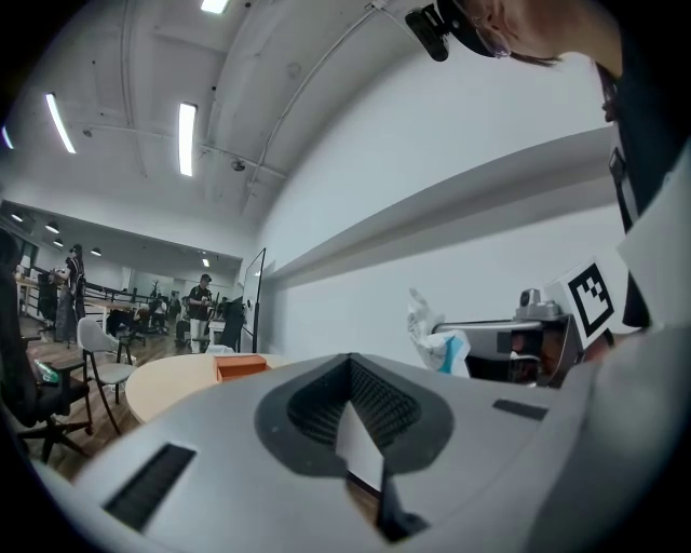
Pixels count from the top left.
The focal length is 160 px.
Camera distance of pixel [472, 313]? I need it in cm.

Approximately 46.4 centimetres.

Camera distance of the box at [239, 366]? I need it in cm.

Approximately 61.1 centimetres.

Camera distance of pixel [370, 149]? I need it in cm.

Approximately 75.8 centimetres.

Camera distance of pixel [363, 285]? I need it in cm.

Approximately 86.7 centimetres.

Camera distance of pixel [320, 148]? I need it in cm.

Approximately 139.5 centimetres.

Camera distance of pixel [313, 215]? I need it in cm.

Approximately 111.0 centimetres.

